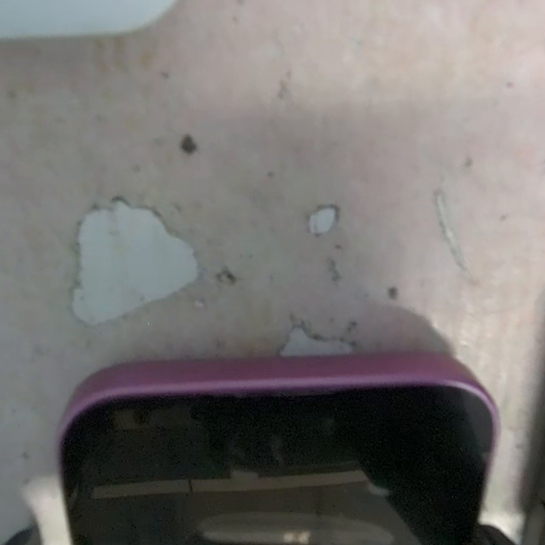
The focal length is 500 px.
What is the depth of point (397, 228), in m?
0.077
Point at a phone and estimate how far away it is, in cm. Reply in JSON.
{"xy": [273, 490], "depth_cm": 8.1}
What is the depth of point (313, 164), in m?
0.073
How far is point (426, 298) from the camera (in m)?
0.082
